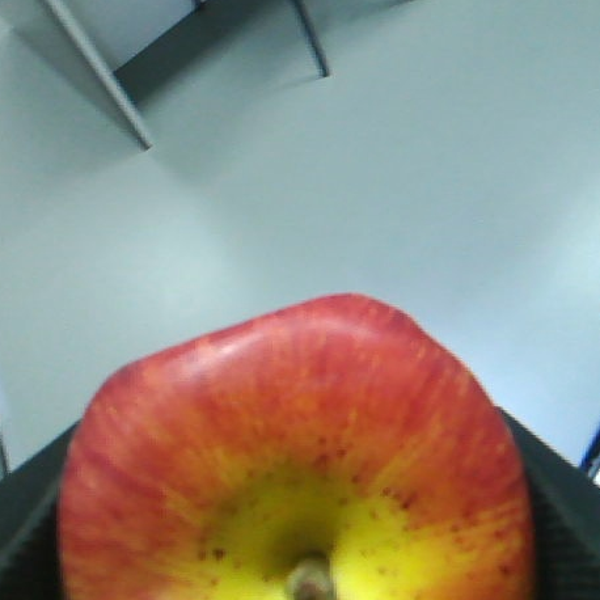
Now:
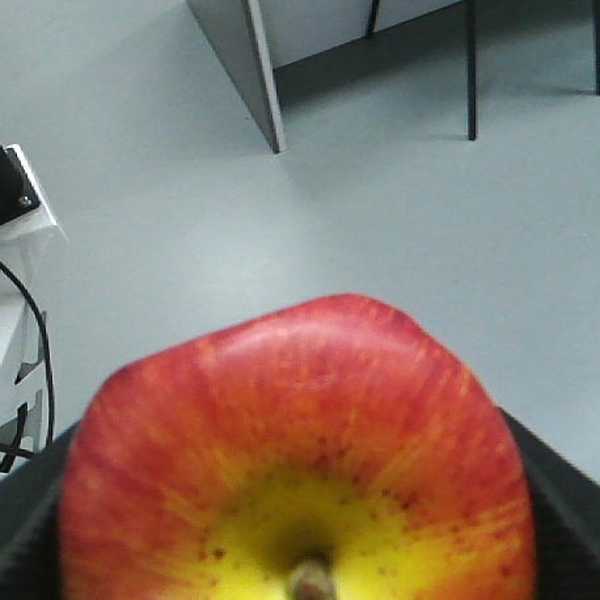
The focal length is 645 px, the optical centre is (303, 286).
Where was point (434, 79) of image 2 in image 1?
[273, 29]
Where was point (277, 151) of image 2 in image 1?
[146, 147]
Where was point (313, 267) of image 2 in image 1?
[216, 247]
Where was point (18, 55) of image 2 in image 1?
out of view
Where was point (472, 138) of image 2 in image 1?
[325, 74]
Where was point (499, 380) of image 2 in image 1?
[417, 290]
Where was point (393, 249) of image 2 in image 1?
[285, 204]
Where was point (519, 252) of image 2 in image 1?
[400, 166]
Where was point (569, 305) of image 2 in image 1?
[458, 200]
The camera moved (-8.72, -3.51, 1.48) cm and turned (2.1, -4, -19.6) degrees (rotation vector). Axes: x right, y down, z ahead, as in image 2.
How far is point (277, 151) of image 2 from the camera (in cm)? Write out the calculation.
Same point in image 1: (146, 147)
Lens distortion: small
Corrected for the turn = (146, 147) rotated by (-2.1, 4, 19.6) degrees = (244, 137)
Parallax in x = 244 - 277 = -33 px
Pixels from centre = 244 - 303 = -59 px
Depth = (focal length * move right - pixels from centre * move ahead) / parallax = (645 * (-8.72) - (-59) * 1.48) / (-33) = (-5624.4 - (-87.32)) / (-33) = -5537.08 / (-33) = 167.8 cm
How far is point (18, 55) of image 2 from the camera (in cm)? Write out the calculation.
Same point in image 1: out of view, so can't triangulate
Depth ≈ 202.7 cm
